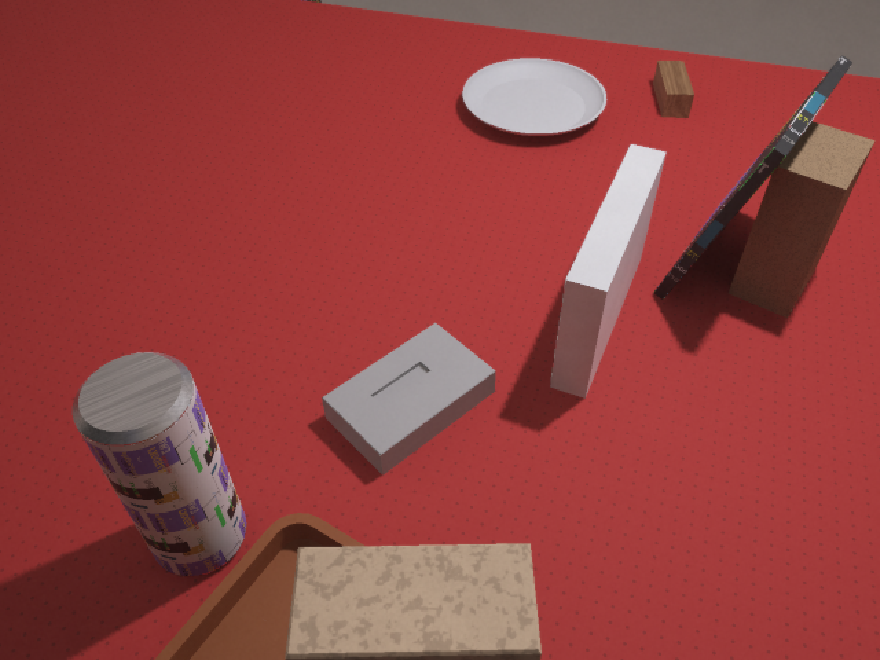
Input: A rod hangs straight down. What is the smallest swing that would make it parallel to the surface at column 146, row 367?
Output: 90 degrees
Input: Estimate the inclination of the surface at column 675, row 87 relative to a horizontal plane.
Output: 1 degree
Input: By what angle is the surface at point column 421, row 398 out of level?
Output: 0 degrees
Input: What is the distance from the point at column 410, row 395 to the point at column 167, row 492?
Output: 0.167 m
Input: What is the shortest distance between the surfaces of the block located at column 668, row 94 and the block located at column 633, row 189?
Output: 0.207 m
